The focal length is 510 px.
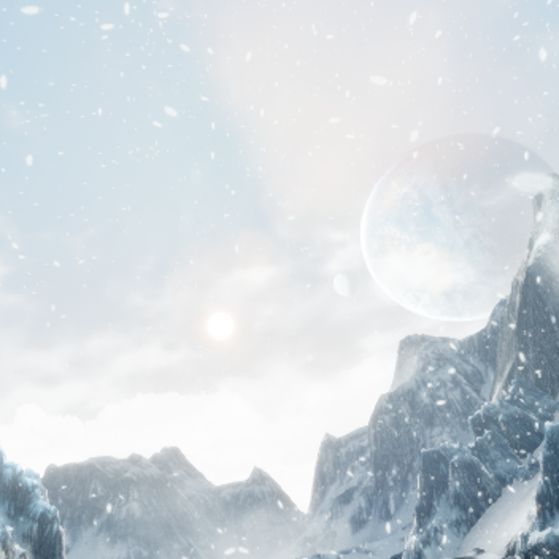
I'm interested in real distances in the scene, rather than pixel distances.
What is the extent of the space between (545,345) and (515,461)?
14.1 metres

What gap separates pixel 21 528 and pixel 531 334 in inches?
1891

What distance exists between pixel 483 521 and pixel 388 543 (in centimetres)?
2736

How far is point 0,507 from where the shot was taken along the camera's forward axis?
31.1 m

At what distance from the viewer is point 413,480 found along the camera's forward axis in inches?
3219

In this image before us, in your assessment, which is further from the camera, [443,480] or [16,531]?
[443,480]

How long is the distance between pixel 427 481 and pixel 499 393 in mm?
15408

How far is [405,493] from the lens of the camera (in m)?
81.5

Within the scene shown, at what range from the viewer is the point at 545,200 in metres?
65.3

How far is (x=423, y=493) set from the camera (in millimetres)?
43481

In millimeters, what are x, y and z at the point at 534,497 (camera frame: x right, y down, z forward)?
(14704, 12334, 31285)

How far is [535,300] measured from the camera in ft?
183

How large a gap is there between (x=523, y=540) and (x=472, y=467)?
12.9 m

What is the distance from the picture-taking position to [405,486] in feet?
270

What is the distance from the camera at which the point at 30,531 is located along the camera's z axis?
3114 centimetres

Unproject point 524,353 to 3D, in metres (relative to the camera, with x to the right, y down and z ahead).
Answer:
(25.00, 7.10, 53.63)

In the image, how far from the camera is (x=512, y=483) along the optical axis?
41.0 metres

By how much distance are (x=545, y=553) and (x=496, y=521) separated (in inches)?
557

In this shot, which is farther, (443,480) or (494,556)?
(443,480)

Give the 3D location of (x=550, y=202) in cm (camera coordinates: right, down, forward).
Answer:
(3397, -1012, 6402)
